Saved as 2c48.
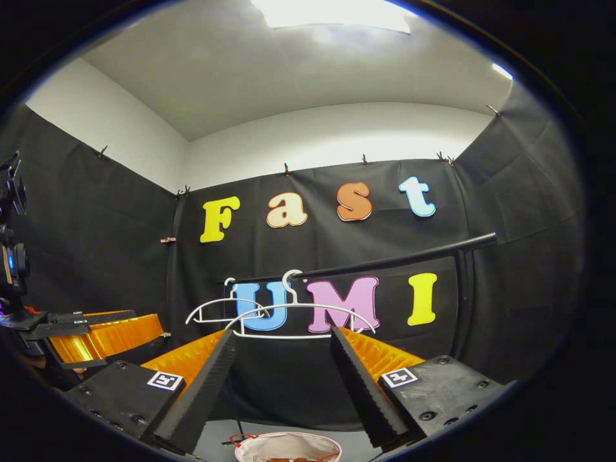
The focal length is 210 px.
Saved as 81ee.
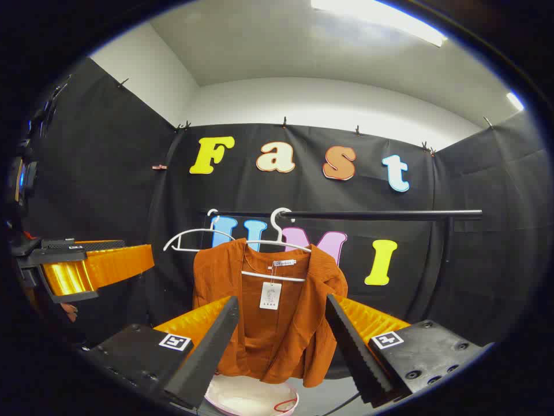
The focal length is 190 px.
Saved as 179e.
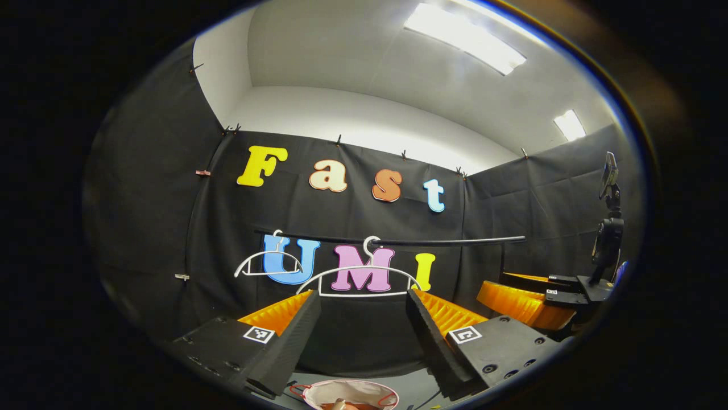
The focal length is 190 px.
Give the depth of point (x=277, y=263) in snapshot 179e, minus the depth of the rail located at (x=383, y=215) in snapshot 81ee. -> 55.5 cm
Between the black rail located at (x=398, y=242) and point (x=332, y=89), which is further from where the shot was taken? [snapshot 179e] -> Point (x=332, y=89)
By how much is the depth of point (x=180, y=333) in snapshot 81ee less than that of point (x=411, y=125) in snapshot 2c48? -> 164.9 cm
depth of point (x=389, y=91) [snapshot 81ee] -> Approximately 162.2 cm
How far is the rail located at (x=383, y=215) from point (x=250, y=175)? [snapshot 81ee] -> Approximately 88.6 cm
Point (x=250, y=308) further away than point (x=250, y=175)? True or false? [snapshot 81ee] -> False
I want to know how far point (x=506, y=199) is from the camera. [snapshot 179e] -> Approximately 84.8 cm
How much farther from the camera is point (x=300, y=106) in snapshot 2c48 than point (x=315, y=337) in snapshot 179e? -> 127.8 cm
